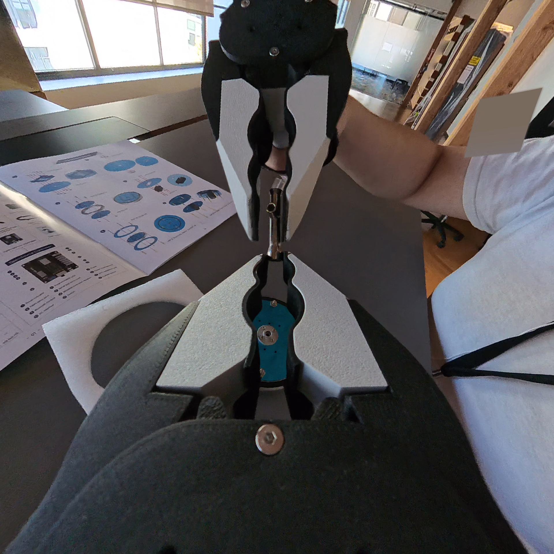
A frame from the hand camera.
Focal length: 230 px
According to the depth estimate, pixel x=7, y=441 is 0.155 meters from the camera.
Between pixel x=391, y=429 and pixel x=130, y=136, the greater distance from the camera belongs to pixel x=130, y=136.
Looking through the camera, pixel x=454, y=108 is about 4.258 meters away.
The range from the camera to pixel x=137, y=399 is 0.062 meters.
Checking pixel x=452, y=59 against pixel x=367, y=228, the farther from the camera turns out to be pixel x=452, y=59.
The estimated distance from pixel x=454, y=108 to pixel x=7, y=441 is 6.228 meters.
